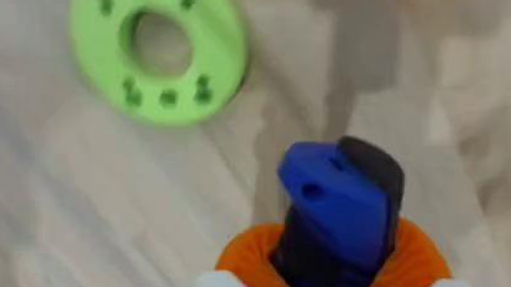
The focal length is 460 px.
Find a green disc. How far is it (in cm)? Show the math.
Position in the image: (169, 100)
Edge pixels: (78, 59), (246, 59)
Apparent size = 246 − 78 = 168 px
Actual size ≈ 8.8 cm
Depth = focal length × actual size ÷ apparent size = 460 × 8.8 ÷ 168 = 24.1 cm
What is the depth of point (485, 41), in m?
0.282
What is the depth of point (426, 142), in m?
0.308
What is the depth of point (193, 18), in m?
0.234
